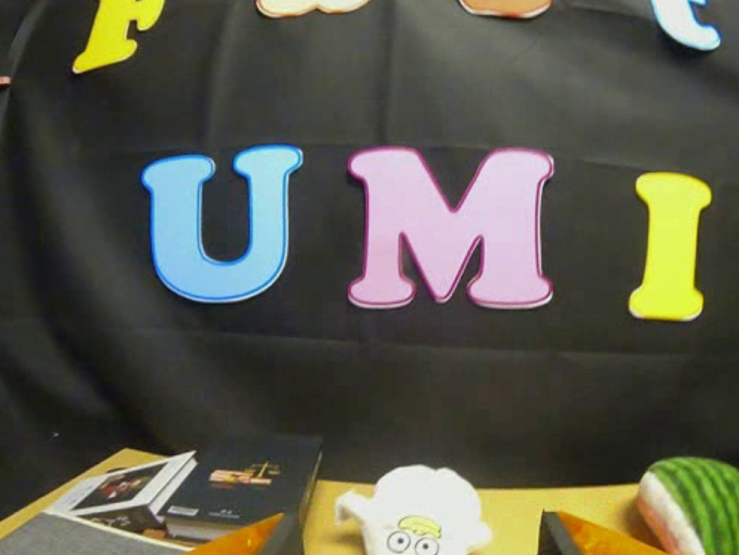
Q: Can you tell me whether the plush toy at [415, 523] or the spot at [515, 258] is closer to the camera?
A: The plush toy at [415, 523] is the nearer one.
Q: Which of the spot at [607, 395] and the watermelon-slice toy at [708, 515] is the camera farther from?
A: The spot at [607, 395].
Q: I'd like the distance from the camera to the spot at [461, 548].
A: Depth: 47.3 centimetres.
